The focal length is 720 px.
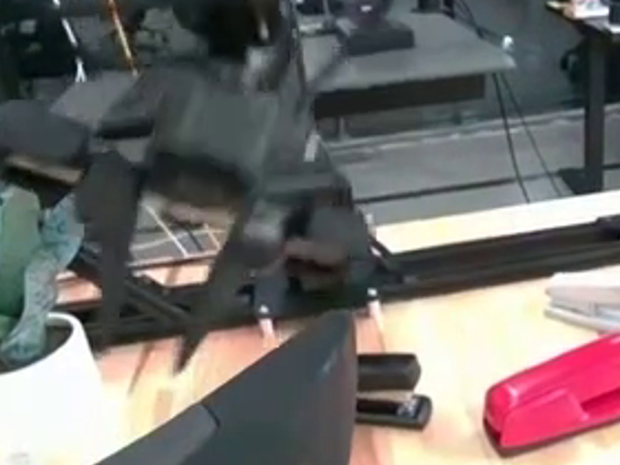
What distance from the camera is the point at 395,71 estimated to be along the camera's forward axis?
3.493ft

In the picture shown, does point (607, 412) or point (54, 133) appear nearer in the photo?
point (54, 133)

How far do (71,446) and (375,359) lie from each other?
0.251m

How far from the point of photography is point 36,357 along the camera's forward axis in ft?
2.008

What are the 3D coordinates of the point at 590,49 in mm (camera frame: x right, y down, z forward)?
(1059, -693, 2562)

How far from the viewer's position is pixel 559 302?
2.105 ft

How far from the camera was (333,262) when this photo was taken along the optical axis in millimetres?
721

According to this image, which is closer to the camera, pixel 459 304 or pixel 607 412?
pixel 607 412

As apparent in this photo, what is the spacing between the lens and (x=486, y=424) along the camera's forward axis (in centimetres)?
52.7

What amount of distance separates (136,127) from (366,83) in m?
0.723

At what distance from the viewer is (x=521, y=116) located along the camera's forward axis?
3.679 metres

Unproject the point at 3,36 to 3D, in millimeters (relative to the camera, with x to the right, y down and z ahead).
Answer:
(-1381, -903, 3546)

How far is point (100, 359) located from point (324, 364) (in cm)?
66.7

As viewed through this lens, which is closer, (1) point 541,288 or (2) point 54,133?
(2) point 54,133

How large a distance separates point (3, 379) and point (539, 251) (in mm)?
506

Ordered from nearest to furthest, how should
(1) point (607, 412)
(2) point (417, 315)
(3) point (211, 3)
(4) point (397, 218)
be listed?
(3) point (211, 3) → (1) point (607, 412) → (2) point (417, 315) → (4) point (397, 218)

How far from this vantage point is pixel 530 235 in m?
0.779

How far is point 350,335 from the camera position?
9.9 centimetres

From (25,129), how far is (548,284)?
0.465 metres

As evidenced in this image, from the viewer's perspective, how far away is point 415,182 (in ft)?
10.569

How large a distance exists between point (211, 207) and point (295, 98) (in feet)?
0.223

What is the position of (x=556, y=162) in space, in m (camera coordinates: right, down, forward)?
(1.144, -0.322, 3.174)

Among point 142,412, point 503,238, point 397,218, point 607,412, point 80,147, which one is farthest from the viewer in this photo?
point 397,218
